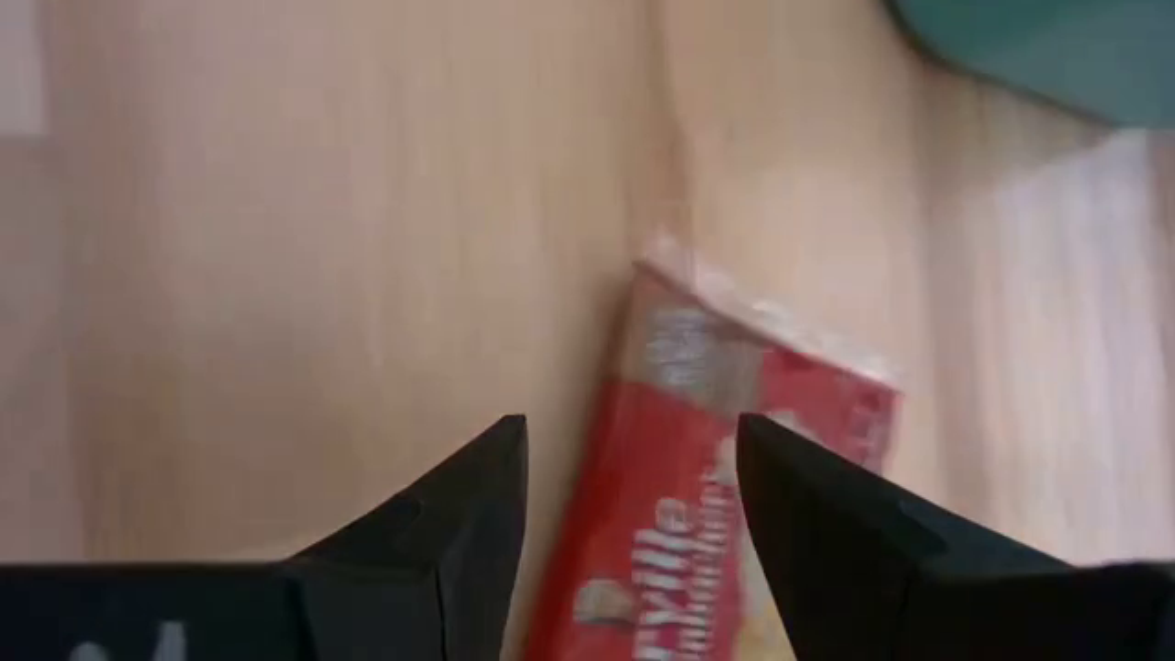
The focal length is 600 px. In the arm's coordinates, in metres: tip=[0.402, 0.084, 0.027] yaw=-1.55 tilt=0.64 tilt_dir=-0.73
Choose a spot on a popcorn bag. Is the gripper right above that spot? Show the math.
Popcorn bag: at (654, 595)
Spot straight below the gripper: (558, 423)
Gap right in the image ≈ 0.024 m
Gap up in the image ≈ -0.042 m
Image right, in the arm's axes = (cos(yaw), sin(yaw)) = (cos(-1.55), sin(-1.55)) = (0.021, -1.000)
Image up, in the arm's axes = (-sin(yaw), cos(yaw)) = (1.000, 0.021)
Move = gap right × image right + gap up × image up = 0.024 × (0.021, -1.000) + (-0.042) × (1.000, 0.021) = (-0.041, -0.025) m
New position = tip + move = (0.402, 0.084) + (-0.041, -0.025) = (0.361, 0.059) m
Distance to move = √((-0.041)² + (-0.025)²) = 0.048 m
Lined up (within 0.02 m)? 0.048 ≥ 0.02, so no
